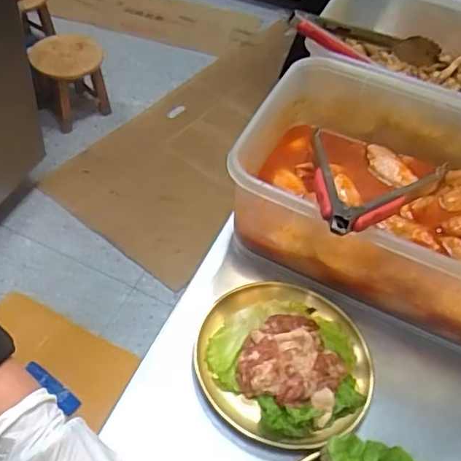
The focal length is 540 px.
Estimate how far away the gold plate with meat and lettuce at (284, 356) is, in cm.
51.3
